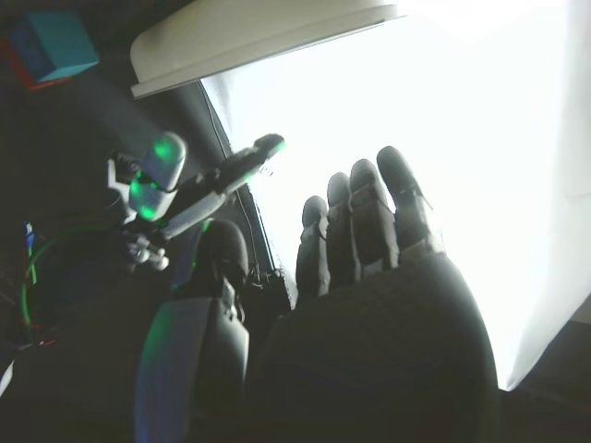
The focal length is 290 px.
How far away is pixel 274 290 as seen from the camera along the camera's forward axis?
23.32 inches

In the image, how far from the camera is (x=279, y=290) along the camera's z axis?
59.3cm
